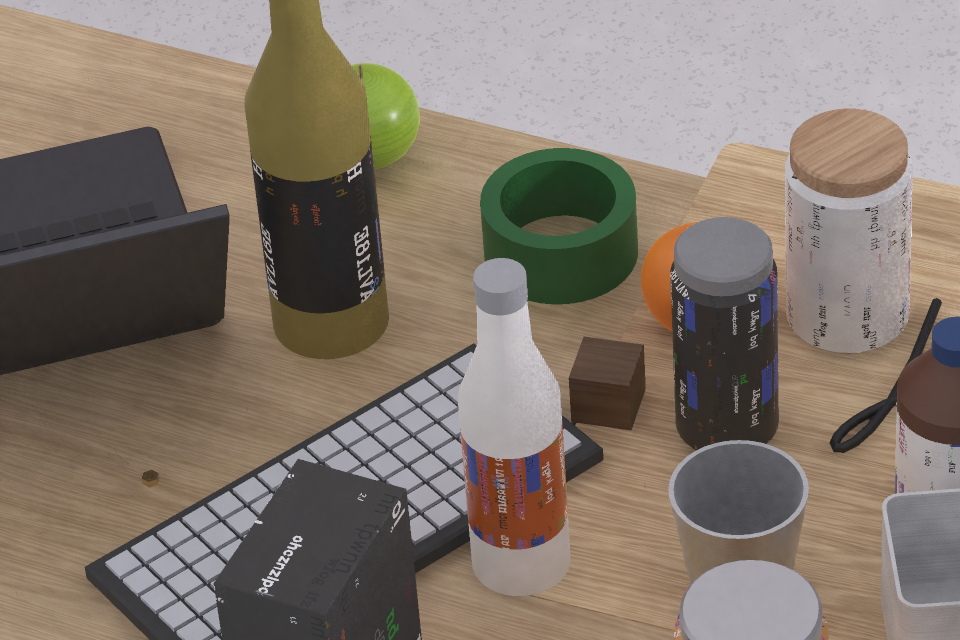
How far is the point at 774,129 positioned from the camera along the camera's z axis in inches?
141.25

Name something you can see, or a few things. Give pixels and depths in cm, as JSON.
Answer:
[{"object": "cup", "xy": [738, 505], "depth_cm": 227.9}, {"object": "jar", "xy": [725, 333], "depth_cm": 229.2}]

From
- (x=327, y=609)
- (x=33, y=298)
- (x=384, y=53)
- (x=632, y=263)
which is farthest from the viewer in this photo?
(x=384, y=53)

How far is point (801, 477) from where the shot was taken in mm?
2229

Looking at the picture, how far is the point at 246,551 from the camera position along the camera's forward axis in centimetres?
211.1

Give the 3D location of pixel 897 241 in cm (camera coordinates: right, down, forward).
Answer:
(26.0, -4.9, 237.8)

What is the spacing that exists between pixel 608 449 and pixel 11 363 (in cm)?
39.3

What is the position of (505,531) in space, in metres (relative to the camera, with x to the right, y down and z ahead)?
(0.015, 0.125, 2.256)

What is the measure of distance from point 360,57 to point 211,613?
1.498 m

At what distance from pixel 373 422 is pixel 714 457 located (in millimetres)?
244

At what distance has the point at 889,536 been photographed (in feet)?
7.223

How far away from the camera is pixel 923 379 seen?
224.5cm

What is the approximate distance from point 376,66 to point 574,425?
335mm

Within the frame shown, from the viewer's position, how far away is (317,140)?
2.339 m

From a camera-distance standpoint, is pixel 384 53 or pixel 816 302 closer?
pixel 816 302

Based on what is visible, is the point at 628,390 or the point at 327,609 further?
the point at 628,390

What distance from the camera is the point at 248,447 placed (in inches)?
94.64

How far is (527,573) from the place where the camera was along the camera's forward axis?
227.9cm
